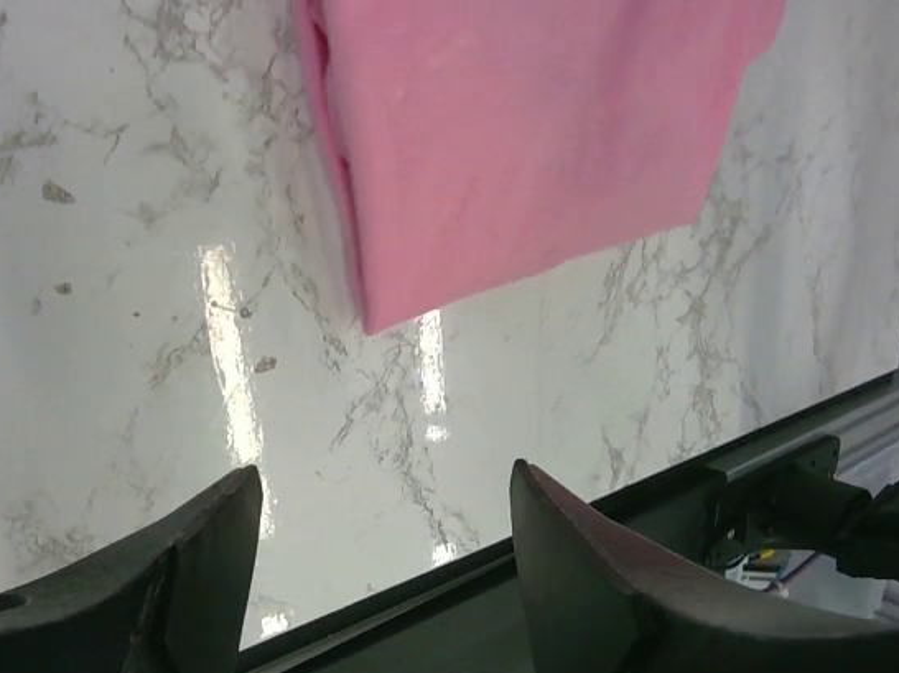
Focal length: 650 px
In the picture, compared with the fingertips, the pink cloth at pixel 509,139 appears higher.
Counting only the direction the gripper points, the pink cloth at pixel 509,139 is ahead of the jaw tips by 21.1 centimeters.
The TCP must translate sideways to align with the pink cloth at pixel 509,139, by 6.0 centimeters to the right.
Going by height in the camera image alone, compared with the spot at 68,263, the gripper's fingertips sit lower.
